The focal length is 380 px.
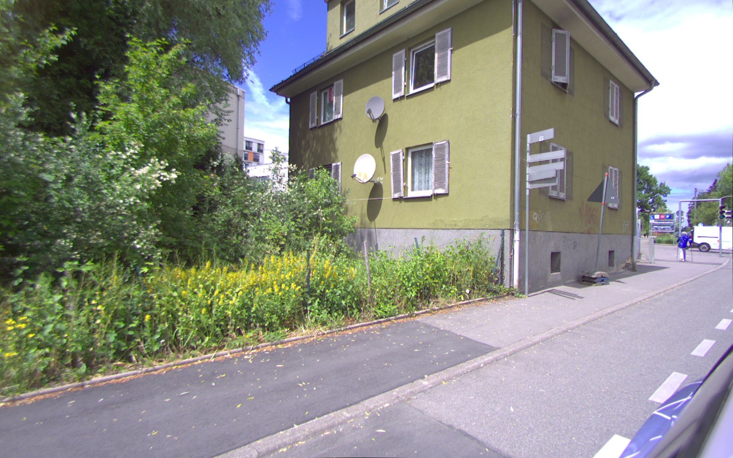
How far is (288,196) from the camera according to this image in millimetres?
7814

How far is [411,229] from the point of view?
10331 millimetres

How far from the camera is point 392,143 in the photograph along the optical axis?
35.9ft

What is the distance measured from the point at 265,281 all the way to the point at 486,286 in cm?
465

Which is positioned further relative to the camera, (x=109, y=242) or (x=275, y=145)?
(x=275, y=145)

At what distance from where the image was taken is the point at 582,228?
421 inches

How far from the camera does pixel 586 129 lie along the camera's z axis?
1086 centimetres

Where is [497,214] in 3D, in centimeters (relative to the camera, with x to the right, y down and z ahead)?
(301, -21, 842)

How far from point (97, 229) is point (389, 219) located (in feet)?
24.8

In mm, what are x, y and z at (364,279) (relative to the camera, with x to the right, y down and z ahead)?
(45, 864, 6237)

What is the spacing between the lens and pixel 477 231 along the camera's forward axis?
8801 mm

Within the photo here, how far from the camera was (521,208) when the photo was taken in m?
8.42

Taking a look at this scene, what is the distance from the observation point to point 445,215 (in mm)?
9490

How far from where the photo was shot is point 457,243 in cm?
893

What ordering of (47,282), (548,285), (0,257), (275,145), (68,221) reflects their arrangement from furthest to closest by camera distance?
(548,285)
(275,145)
(68,221)
(0,257)
(47,282)

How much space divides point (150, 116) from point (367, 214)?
286 inches

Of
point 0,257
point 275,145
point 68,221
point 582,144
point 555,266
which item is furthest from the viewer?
point 582,144

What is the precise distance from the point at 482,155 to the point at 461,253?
236 centimetres

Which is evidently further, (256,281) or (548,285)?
(548,285)

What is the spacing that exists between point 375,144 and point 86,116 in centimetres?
764

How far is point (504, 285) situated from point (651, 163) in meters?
86.3

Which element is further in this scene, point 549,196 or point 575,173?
point 575,173

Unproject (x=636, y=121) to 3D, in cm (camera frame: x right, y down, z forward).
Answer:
(1017, -365, 1401)
